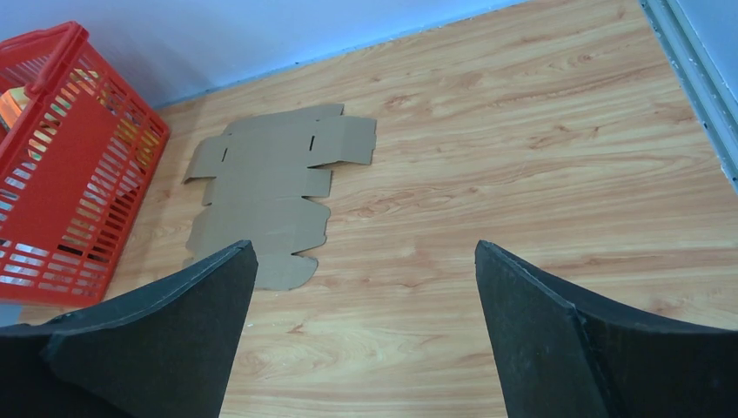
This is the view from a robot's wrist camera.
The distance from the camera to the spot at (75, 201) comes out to 58 cm.
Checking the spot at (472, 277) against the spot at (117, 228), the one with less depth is the spot at (472, 277).
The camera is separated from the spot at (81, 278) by 59 cm.
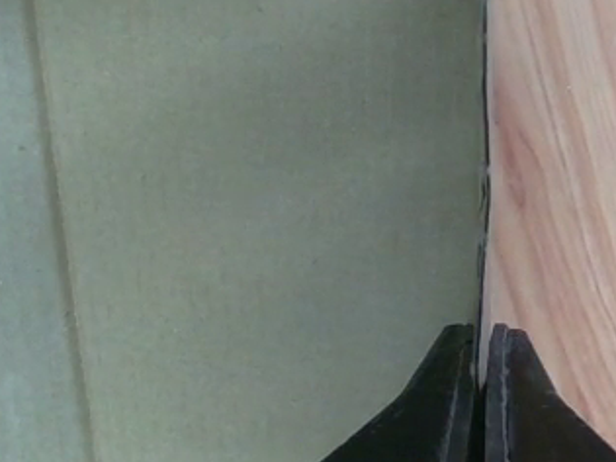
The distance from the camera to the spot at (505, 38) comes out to 21 cm.
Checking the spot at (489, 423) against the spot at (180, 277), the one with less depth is the spot at (489, 423).
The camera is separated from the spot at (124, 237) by 19 cm.
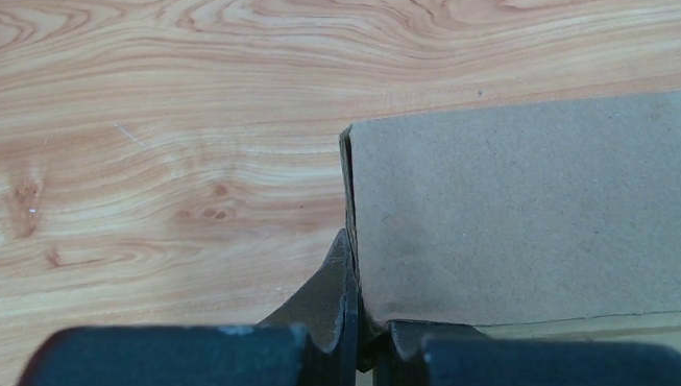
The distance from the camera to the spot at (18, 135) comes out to 22 cm.
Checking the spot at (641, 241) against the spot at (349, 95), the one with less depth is the spot at (641, 241).
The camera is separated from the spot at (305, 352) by 3 cm.
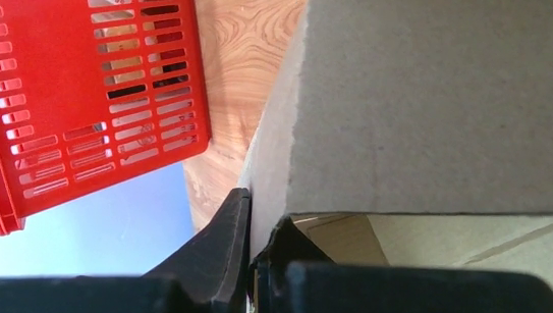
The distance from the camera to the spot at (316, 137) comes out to 8 cm.
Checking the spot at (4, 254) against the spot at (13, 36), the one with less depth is the spot at (13, 36).
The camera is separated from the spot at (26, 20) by 39 cm.
